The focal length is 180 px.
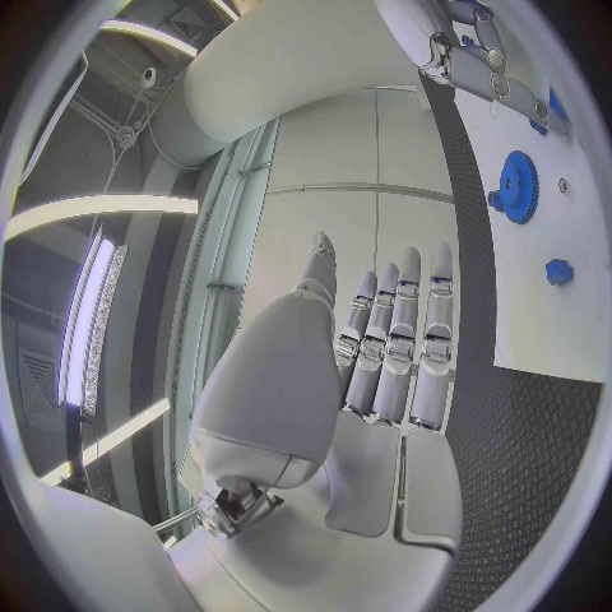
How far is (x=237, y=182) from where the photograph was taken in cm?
189.3

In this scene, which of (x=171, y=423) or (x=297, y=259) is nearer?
(x=297, y=259)

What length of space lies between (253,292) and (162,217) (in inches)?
57.85

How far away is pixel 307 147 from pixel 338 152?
0.857ft

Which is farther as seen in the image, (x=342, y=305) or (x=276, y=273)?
(x=276, y=273)

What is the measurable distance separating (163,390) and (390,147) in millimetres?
2657

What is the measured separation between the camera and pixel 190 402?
172.5 cm

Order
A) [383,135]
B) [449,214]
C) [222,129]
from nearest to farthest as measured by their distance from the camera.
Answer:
[449,214] < [383,135] < [222,129]

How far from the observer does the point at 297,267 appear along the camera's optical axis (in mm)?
1035

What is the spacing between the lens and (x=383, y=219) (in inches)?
34.99

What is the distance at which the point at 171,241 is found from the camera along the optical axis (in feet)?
4.998

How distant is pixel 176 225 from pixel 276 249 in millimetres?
1424

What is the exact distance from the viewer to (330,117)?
3.483 ft

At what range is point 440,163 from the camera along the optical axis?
2.523ft

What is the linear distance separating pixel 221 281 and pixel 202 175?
1.095 metres

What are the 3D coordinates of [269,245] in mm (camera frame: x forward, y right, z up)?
(1151, -270, 360)

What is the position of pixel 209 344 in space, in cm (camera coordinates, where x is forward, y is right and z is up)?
(179.2, -114.5, -32.5)

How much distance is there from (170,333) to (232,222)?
1.221 metres

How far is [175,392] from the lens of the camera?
1.548 m

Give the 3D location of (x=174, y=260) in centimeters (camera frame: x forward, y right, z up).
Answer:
(152.7, -147.6, 43.2)

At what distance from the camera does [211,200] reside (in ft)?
5.293

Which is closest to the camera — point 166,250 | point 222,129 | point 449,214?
point 449,214

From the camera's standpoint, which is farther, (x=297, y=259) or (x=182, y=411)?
(x=182, y=411)
